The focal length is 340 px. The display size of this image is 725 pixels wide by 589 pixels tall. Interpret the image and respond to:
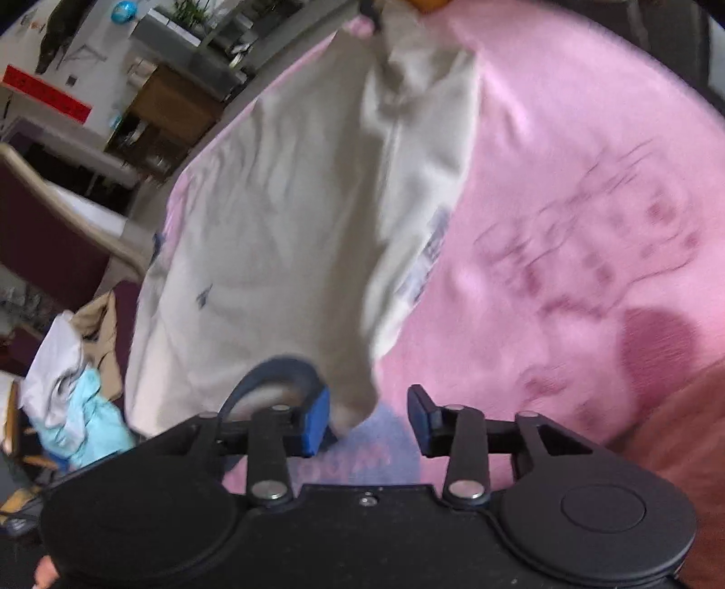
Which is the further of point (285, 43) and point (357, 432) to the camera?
point (285, 43)

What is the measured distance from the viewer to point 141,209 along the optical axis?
2.334 meters

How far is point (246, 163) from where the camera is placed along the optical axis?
41.0cm

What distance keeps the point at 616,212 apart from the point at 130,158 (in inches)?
109.30

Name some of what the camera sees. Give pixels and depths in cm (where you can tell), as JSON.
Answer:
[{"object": "pink blanket", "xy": [567, 190], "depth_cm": 16.9}, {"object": "dark red chair", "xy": [59, 227]}]

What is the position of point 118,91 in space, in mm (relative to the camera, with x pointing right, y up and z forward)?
(-1827, 1617, 1534)

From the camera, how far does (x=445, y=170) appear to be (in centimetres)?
21.5

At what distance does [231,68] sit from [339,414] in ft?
7.773

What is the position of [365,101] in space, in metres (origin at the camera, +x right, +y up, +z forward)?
(-0.004, 0.218, 0.299)

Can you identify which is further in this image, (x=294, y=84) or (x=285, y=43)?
(x=285, y=43)

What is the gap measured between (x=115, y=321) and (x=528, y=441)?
1.966 ft

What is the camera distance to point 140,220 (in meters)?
2.221

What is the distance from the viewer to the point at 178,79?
1.549 meters

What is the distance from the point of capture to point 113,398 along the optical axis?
39.4cm

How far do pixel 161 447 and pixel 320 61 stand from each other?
1.741 feet

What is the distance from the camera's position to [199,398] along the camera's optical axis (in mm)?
314

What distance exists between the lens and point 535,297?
0.544 ft

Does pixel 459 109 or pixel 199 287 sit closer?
pixel 459 109
